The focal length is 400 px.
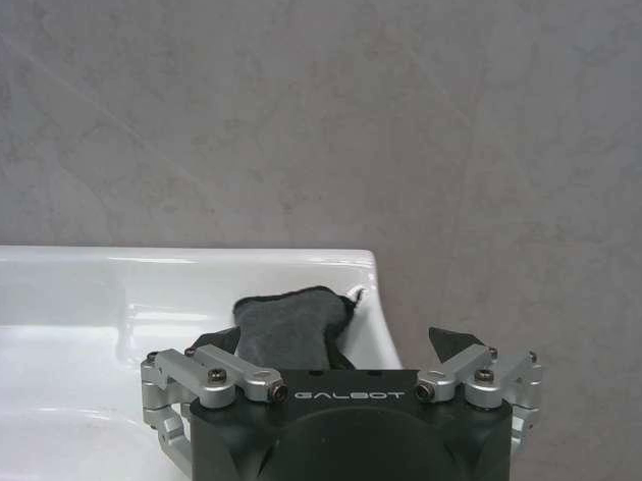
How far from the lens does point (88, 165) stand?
32.1 centimetres

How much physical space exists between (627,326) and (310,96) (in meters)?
0.416

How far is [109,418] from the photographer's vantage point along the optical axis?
10.71 inches

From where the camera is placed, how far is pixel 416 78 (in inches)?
12.54

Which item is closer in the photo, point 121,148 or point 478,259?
point 121,148

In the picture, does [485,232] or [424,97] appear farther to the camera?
[485,232]

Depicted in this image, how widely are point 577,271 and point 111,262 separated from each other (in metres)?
0.441

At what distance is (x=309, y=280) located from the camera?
342 millimetres

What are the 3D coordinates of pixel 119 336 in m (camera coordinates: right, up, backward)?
(-0.171, -0.082, -0.334)

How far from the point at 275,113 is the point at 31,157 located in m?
0.200

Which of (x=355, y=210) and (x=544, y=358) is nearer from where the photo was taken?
(x=355, y=210)

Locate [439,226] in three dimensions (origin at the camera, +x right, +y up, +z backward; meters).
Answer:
(0.110, 0.013, -0.372)

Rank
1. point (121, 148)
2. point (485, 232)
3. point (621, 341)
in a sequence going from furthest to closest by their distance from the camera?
1. point (621, 341)
2. point (485, 232)
3. point (121, 148)

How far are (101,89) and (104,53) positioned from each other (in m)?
0.026

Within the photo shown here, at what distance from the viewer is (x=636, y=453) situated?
0.508 metres

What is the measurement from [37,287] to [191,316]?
0.135 meters

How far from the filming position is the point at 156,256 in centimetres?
34.0

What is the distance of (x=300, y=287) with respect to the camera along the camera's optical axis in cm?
34.0

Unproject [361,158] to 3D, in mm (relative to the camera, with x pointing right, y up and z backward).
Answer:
(34, 70, -340)

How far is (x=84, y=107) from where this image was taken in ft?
0.997

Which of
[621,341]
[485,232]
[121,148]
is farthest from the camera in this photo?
[621,341]

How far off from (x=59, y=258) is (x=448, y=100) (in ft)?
1.149

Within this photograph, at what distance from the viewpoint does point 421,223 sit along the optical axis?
36.9cm
